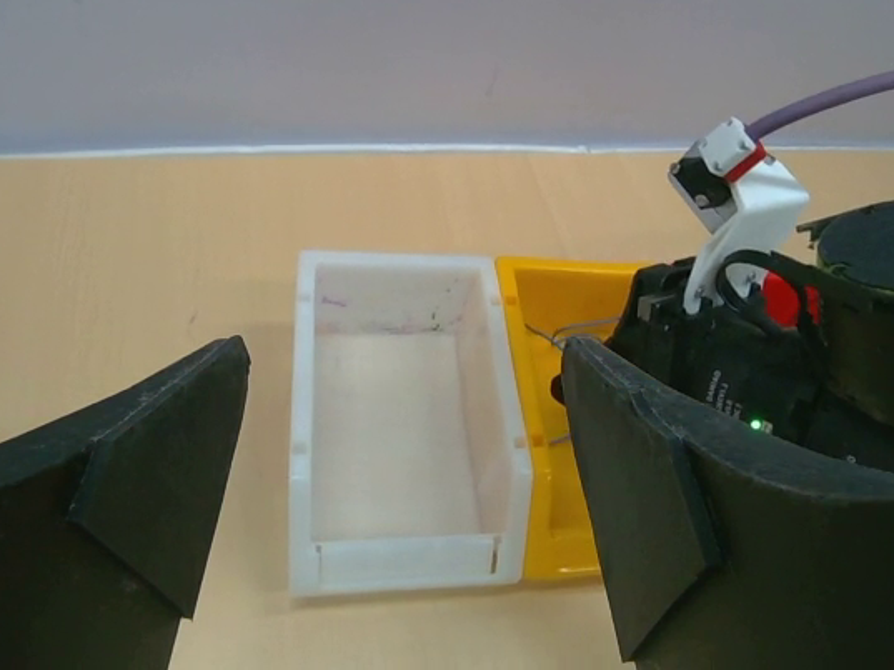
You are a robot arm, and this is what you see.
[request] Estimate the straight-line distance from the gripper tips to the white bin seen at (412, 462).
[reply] Distance from the fingertips to the white bin seen at (412, 462): 267 mm.
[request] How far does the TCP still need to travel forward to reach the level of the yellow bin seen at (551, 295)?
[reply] In the gripper's forward direction, the gap from the tips to the yellow bin seen at (551, 295) measures 180 mm.
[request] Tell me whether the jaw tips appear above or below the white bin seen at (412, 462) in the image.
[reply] In the image, the jaw tips are above the white bin seen at (412, 462).
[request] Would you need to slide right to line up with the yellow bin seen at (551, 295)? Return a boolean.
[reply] True
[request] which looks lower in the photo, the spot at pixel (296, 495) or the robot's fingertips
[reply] The spot at pixel (296, 495) is lower in the photo.
